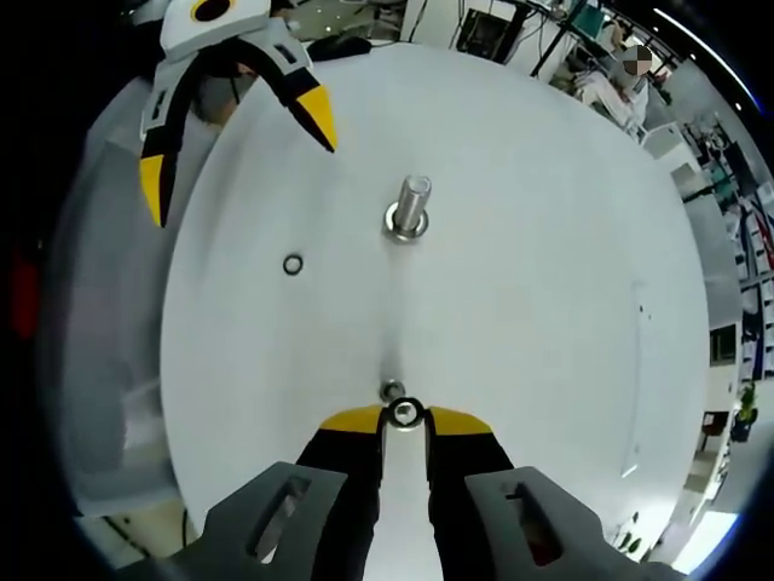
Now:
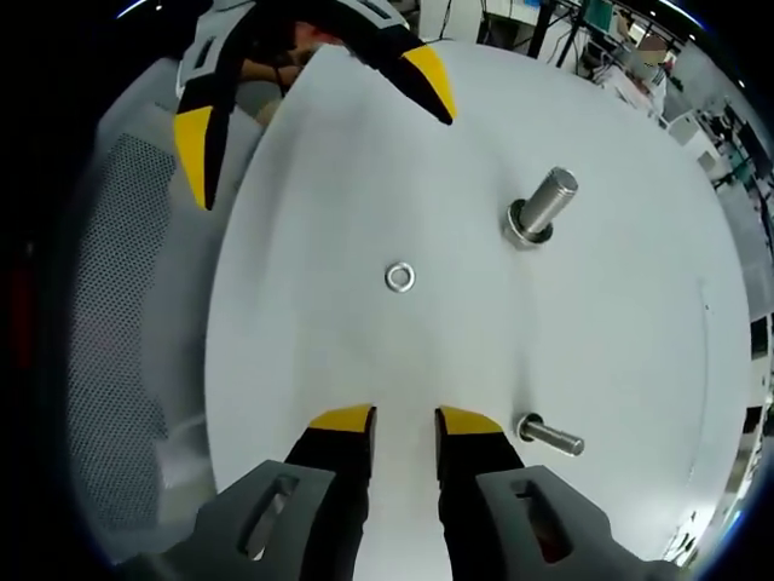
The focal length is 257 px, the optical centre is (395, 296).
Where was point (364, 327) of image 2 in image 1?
[266, 303]
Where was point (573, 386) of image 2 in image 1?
[444, 366]
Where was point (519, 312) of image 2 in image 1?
[389, 297]
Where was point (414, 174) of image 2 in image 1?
[319, 181]
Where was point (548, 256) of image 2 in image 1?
[424, 249]
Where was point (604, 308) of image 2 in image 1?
[486, 298]
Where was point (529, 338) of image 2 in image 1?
[397, 319]
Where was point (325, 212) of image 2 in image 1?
[248, 214]
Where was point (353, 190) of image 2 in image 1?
[271, 196]
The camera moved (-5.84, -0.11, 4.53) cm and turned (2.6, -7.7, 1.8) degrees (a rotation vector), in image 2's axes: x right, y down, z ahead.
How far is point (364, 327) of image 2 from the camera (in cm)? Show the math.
In image 1: (266, 303)
Lens distortion: too large to triangulate
Depth by eye: about 15.4 cm
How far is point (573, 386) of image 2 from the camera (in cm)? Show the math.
In image 1: (444, 366)
Lens distortion: too large to triangulate
Depth by eye: about 14.0 cm
